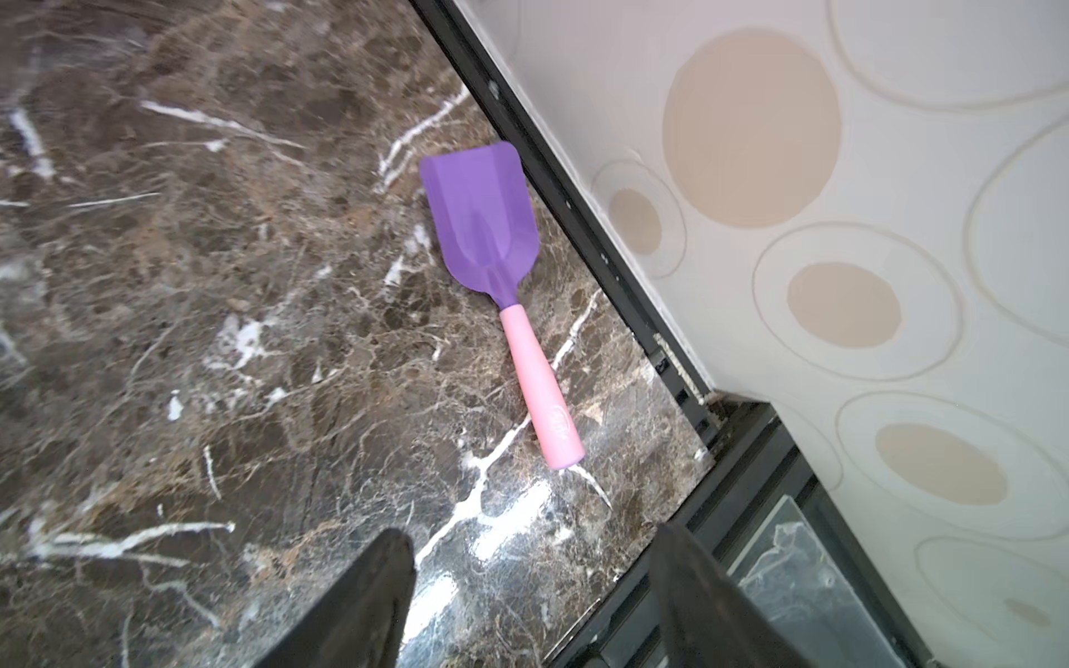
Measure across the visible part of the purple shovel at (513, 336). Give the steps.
True span: about 18.8 cm
Opposite edges: (466, 151), (544, 457)
Apparent span = sqrt((544 - 466)^2 + (457 - 151)^2) = 316 px
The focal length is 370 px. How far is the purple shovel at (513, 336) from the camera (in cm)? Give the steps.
Depth = focal length * true span / apparent span = 370 * 18.8 / 316 = 22.0 cm
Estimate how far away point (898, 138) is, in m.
0.167
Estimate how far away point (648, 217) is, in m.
0.308
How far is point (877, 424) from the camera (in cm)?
25.1
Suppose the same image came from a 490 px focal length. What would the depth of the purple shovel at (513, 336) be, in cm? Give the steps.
Depth = focal length * true span / apparent span = 490 * 18.8 / 316 = 29.2 cm
